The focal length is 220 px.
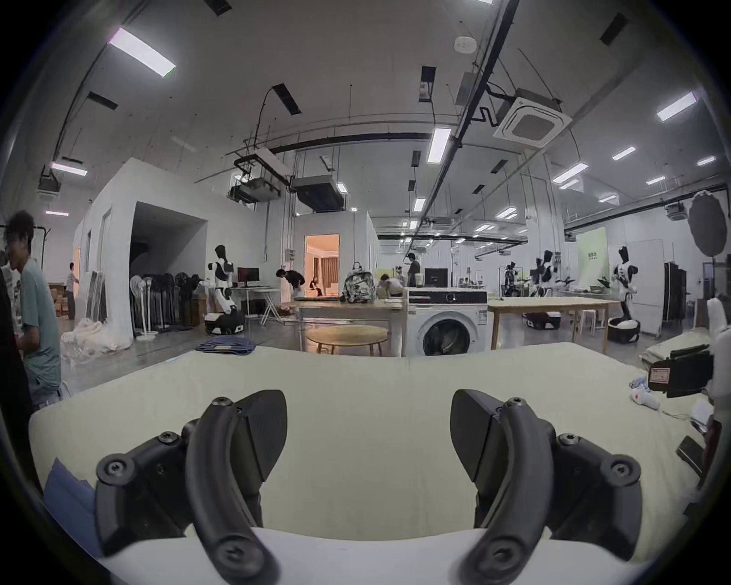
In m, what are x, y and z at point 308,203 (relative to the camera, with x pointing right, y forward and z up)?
(-1.631, 5.691, 2.540)

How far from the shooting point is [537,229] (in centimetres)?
507.8

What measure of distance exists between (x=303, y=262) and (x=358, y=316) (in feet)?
18.104

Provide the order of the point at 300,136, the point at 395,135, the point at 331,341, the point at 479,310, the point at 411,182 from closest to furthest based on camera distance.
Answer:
the point at 479,310, the point at 331,341, the point at 395,135, the point at 300,136, the point at 411,182

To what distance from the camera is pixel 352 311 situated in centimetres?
157.9

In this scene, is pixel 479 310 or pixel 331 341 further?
pixel 331 341

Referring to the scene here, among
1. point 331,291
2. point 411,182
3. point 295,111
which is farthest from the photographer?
point 411,182

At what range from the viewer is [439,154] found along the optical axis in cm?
357.8

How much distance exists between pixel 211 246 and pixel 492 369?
5.491m

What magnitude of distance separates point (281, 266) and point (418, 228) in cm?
543.9

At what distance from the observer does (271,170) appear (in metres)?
4.305

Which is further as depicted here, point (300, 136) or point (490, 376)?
point (300, 136)

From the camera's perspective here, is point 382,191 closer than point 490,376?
No

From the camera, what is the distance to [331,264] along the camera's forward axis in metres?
6.853

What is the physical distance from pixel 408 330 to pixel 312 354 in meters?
0.727

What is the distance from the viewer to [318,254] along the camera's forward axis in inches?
275.13

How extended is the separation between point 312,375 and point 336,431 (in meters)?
0.333

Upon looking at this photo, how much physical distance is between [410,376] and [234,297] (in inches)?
218.41

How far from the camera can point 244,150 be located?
4.443 m

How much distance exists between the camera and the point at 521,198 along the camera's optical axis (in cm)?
608.4

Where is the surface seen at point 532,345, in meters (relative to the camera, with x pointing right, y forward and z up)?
(0.895, 0.921, -0.282)

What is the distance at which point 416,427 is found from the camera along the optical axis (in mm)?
442

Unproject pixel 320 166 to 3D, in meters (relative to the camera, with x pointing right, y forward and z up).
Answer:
(-1.677, 7.121, 4.722)
